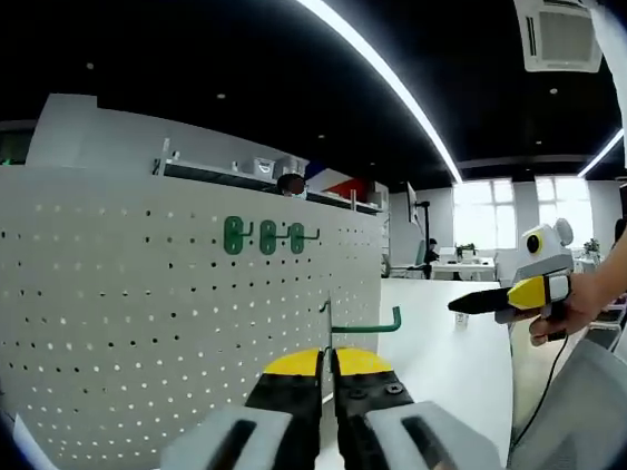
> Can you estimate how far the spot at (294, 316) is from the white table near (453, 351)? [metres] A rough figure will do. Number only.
0.5
